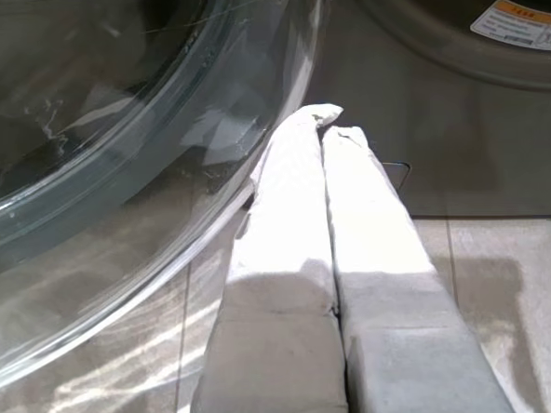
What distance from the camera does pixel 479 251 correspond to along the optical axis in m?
0.793

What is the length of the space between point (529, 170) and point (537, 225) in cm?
15.3

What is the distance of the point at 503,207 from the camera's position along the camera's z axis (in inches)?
30.52

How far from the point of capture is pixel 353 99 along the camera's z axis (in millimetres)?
569

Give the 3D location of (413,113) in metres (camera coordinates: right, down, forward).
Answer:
(0.134, -0.091, 0.588)

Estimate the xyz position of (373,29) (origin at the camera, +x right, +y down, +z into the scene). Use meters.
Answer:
(0.079, -0.145, 0.487)

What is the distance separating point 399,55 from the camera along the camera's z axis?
1.683 ft

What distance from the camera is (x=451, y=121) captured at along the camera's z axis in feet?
1.961

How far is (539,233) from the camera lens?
0.808 m

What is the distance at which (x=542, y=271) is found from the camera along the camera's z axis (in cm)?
78.6

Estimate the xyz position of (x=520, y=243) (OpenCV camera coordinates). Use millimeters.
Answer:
(321, 47, 802)

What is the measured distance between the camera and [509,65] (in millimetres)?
542

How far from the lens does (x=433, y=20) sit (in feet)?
1.665
